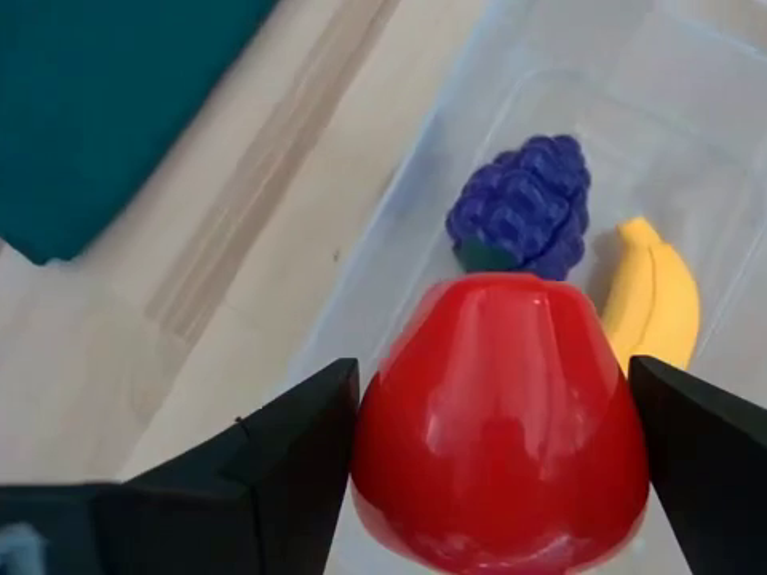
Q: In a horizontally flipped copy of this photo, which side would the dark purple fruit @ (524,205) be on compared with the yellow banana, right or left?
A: right
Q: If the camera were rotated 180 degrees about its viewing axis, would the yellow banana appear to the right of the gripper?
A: no
